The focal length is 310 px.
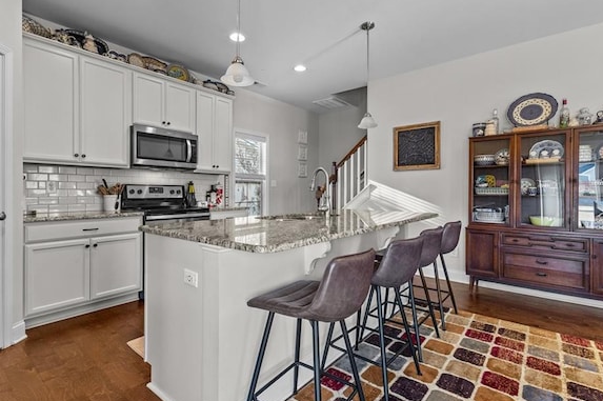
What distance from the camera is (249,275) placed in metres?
1.54

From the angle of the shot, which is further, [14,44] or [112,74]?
[112,74]

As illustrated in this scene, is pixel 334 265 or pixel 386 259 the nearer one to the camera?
pixel 334 265

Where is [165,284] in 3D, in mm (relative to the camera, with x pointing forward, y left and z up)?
(1676, 729, -450)

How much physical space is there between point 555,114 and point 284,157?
3.84 meters

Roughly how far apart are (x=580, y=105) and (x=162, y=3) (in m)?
4.08

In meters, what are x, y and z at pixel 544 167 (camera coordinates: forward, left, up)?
(3.28, -2.51, 0.34)

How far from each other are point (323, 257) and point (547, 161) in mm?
2729

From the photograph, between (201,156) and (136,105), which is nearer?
(136,105)

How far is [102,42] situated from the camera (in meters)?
3.03

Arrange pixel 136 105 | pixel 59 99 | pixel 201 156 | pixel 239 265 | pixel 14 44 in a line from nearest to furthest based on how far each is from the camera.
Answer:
pixel 239 265
pixel 14 44
pixel 59 99
pixel 136 105
pixel 201 156

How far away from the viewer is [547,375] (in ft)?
6.39

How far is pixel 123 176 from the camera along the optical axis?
3.47 meters

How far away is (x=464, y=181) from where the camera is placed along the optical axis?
152 inches

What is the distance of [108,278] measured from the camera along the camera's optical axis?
2.87 metres

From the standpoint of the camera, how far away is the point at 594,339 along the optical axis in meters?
2.45

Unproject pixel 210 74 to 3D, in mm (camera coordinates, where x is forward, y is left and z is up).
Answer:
(4315, 1270, 1770)

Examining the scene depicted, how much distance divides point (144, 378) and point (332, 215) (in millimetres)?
1714

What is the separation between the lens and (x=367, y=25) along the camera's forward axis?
297cm

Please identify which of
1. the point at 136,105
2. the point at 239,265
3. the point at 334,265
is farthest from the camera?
the point at 136,105

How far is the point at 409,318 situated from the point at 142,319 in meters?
2.33

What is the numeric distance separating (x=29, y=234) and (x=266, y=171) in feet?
11.3

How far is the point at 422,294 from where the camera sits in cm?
341
